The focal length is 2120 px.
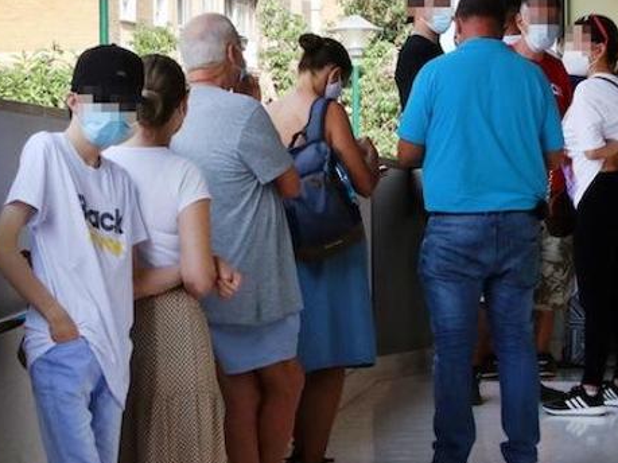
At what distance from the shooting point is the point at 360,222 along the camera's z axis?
665cm

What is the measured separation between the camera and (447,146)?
6.66m

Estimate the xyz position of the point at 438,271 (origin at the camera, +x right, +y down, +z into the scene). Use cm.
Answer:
(41, 12, 668)

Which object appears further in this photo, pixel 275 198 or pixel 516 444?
pixel 516 444

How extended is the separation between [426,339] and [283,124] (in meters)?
4.05

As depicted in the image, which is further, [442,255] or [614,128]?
[614,128]

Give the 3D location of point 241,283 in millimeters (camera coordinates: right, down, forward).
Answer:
(-175, 135, 5530)

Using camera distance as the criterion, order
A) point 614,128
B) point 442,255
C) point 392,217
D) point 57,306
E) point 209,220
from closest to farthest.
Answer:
point 57,306
point 209,220
point 442,255
point 614,128
point 392,217

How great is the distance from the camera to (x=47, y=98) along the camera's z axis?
3410cm

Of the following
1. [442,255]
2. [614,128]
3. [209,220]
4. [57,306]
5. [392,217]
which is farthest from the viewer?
[392,217]

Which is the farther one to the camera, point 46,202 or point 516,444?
point 516,444

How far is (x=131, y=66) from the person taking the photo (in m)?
4.37

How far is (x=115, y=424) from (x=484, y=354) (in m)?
5.14

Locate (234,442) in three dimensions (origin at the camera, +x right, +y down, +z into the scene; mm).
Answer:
(-200, 570, 5740)

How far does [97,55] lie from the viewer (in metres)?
4.37

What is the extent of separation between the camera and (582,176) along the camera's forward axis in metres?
8.31

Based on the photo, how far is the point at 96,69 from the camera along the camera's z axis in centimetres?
433

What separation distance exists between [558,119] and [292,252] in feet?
3.95

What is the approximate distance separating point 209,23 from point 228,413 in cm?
106

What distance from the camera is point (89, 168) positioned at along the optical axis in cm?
436

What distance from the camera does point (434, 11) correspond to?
8.41 meters

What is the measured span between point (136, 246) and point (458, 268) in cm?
185

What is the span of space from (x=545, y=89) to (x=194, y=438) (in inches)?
87.3
